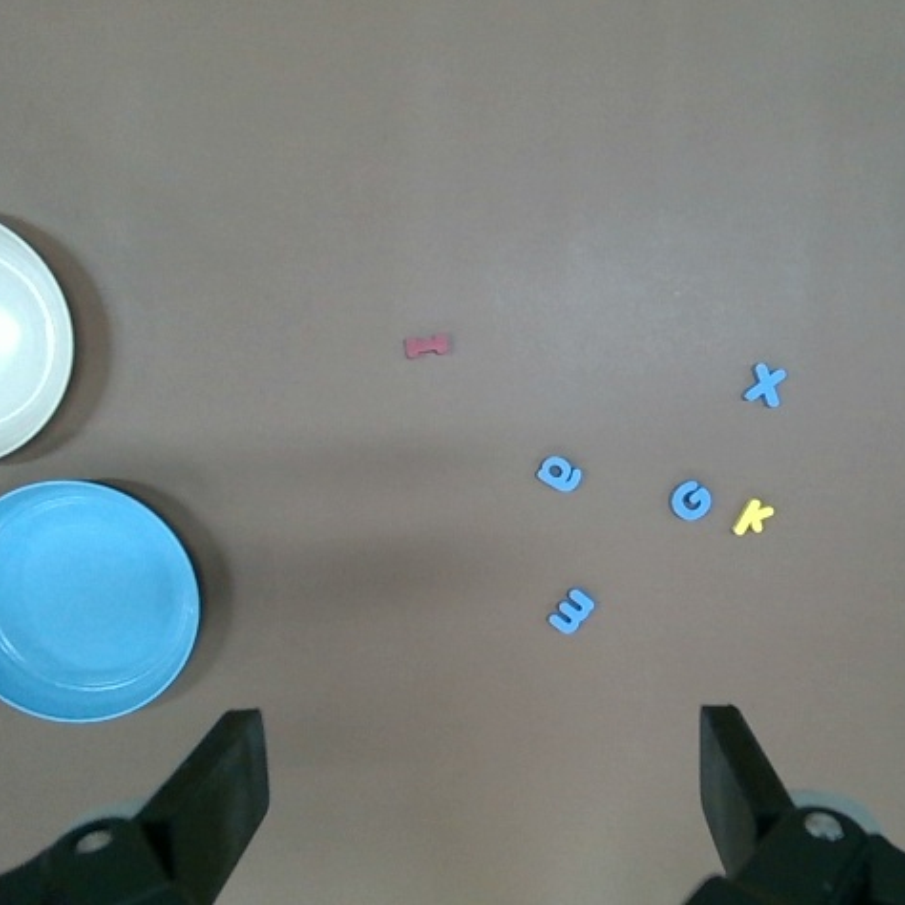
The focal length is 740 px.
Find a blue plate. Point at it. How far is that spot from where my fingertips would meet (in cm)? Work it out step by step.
Where the fingertips would meet: at (484, 718), depth ≈ 16.4 cm
Blue plate: at (67, 581), depth ≈ 59.7 cm
Ahead = object depth - fingertip depth = 59.7 - 16.4 = 43.3 cm
Right of the fingertips ≈ -36.9 cm
Down from the fingertips ≈ 4.7 cm
Total distance = √(ahead² + right² + down²) = √(43.3² + (-36.9)² + 4.7²) = 57.1 cm
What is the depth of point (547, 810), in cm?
64.6
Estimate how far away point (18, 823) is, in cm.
62.6
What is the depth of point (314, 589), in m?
0.612
